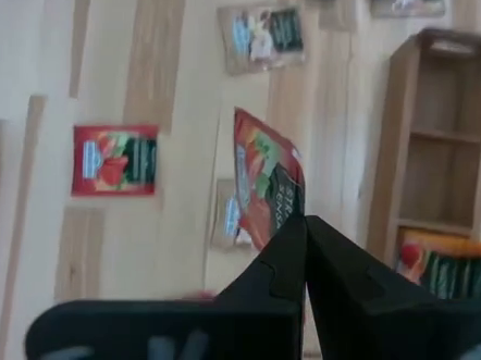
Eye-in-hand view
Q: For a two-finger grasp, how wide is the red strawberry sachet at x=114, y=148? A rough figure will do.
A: around 74 mm
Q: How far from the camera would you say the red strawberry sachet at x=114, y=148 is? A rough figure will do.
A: around 323 mm
